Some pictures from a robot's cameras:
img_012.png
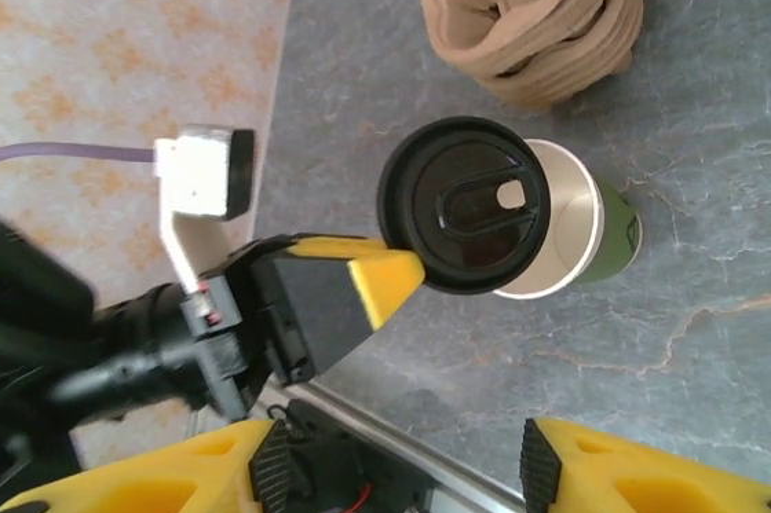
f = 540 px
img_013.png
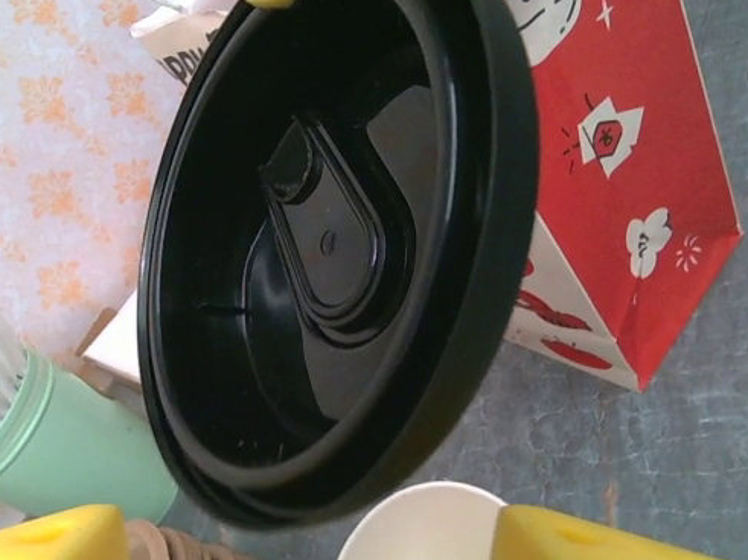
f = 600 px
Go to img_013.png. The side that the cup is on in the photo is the left.
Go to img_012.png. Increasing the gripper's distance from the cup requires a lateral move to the left.
